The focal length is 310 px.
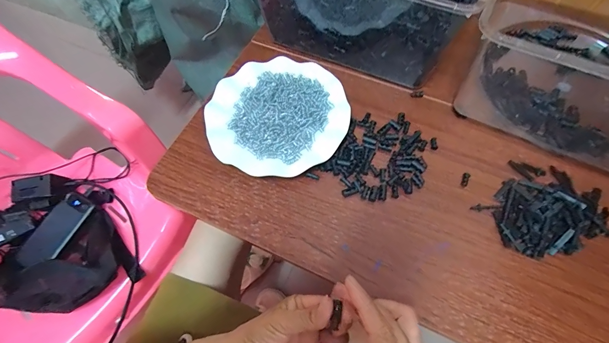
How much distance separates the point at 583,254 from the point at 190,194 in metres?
0.45

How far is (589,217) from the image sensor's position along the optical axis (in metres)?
0.34

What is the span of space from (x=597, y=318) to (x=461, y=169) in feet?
0.63

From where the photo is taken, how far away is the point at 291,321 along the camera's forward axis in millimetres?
277

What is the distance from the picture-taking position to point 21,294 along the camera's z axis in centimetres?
45.2

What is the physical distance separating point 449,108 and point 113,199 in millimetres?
629

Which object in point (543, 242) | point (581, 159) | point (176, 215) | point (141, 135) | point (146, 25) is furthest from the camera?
point (146, 25)

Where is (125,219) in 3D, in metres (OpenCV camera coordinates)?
(-0.346, 0.094, 0.596)

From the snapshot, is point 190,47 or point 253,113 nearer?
point 253,113

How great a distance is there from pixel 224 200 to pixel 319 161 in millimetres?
126

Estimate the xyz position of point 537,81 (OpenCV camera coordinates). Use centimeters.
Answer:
(32.4, -12.5, 42.8)

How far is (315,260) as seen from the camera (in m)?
0.34

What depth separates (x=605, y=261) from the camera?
327mm

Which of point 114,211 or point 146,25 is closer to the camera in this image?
point 114,211

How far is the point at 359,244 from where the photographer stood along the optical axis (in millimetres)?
346

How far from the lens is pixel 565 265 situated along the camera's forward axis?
32.7cm

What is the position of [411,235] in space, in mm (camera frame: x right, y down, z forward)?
(122, 73, 350)

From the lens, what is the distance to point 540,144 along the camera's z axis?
38.9cm

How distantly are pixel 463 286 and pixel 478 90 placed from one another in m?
0.26

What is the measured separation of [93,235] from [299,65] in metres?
0.51

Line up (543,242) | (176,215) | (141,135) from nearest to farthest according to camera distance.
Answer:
(543,242) < (141,135) < (176,215)

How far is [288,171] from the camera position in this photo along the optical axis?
1.213 feet

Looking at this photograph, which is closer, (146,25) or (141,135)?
(141,135)
